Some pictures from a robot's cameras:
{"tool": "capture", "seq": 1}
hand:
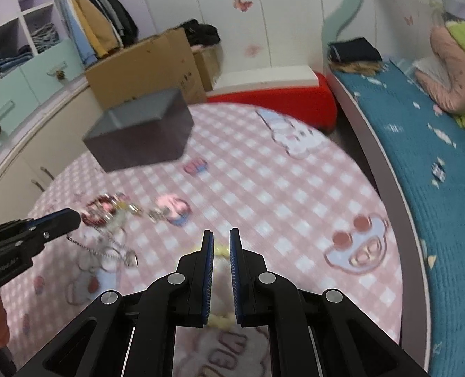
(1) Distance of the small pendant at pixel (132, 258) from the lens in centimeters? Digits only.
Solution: 18.8
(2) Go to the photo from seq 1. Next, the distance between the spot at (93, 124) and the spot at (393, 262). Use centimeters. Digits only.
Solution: 117.5
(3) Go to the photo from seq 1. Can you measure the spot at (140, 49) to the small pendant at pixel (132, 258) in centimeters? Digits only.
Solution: 81.6
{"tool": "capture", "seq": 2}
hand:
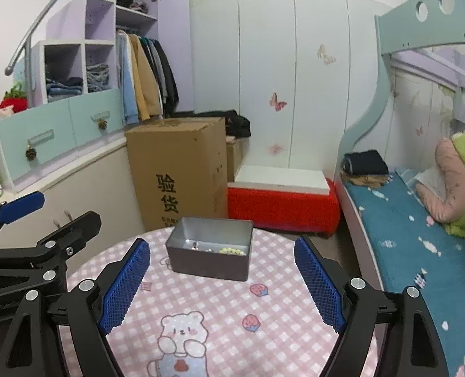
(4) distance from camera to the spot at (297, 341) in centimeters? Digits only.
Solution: 24.3
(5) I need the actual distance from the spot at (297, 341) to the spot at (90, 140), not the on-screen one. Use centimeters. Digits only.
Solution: 111.6
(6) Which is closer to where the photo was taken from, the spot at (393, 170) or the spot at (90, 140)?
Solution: spot at (90, 140)
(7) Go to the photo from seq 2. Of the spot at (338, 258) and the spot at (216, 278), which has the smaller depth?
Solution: spot at (216, 278)
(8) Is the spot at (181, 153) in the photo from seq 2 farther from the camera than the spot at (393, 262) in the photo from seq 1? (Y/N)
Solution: Y
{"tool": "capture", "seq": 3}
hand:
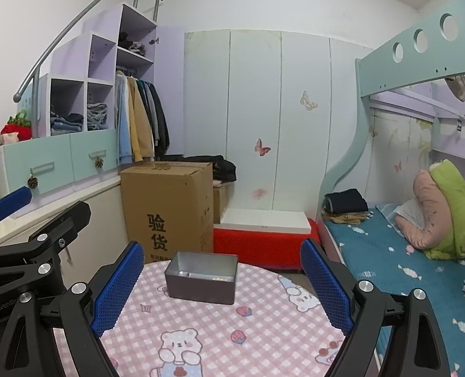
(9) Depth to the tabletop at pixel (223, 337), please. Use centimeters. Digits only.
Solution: 31.7
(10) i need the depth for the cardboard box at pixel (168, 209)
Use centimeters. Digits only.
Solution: 104.6
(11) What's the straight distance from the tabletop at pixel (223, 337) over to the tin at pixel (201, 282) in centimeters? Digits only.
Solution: 11.9
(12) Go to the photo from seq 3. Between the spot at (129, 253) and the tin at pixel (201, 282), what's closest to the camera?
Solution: spot at (129, 253)
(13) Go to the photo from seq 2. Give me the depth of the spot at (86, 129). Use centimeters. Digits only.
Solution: 83.1
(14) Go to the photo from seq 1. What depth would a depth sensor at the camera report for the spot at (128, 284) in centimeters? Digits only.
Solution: 16.9
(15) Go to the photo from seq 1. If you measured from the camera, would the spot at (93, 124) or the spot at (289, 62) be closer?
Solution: spot at (93, 124)
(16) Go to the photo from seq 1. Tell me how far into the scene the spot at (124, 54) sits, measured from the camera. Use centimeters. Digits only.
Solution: 66.7
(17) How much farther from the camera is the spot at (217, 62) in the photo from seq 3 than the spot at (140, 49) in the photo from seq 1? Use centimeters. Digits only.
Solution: 81.9
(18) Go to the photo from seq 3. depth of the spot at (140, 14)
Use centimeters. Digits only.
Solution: 106.3
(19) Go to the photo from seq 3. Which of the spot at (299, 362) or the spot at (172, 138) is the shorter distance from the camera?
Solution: spot at (299, 362)
